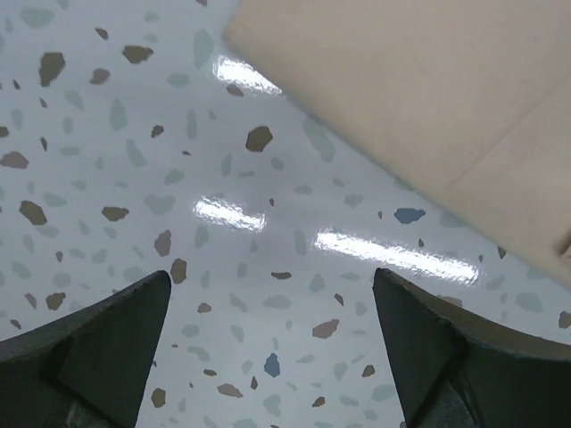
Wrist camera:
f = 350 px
Estimate depth: point (1, 160).
=> 240 mm
Estimate depth: point (76, 407).
=> 81 mm
Estimate depth: point (88, 212).
=> 246 mm
Estimate depth: point (66, 169).
=> 238 mm
Estimate depth: point (83, 122).
=> 228 mm
